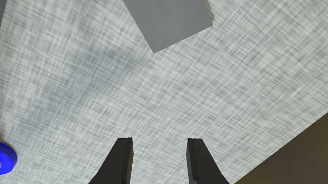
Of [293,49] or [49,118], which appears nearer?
[293,49]

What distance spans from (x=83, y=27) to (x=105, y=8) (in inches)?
1.76

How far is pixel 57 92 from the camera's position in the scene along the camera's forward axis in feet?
1.324

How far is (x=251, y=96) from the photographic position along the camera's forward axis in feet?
1.355

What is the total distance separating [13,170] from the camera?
0.521 m

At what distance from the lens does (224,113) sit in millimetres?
434

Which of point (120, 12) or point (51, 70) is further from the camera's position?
point (51, 70)

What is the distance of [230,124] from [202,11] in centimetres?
23.1

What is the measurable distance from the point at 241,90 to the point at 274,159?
378 mm

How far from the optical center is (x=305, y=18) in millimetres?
336

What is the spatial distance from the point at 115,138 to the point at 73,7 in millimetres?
259

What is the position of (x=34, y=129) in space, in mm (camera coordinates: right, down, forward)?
(-255, 74, 452)

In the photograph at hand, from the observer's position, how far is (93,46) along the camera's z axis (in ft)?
1.172

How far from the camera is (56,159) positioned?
501 millimetres

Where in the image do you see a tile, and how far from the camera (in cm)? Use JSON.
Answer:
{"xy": [168, 20], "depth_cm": 32.6}

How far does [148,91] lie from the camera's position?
404 millimetres

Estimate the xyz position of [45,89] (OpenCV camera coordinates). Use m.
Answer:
(-0.207, -0.005, 0.400)

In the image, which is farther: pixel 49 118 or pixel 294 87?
pixel 49 118
